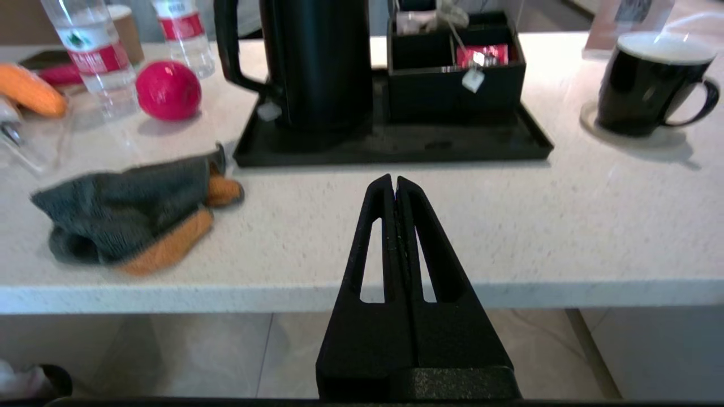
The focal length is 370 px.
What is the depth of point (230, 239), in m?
0.347
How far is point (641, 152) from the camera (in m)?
0.407
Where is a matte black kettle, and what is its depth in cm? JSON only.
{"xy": [315, 30], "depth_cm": 38.7}
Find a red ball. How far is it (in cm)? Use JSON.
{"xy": [167, 82], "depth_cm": 45.6}
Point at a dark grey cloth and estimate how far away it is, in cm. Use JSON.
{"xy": [111, 210], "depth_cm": 32.0}
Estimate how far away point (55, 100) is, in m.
0.505
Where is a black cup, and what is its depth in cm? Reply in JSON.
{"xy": [659, 63], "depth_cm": 38.7}
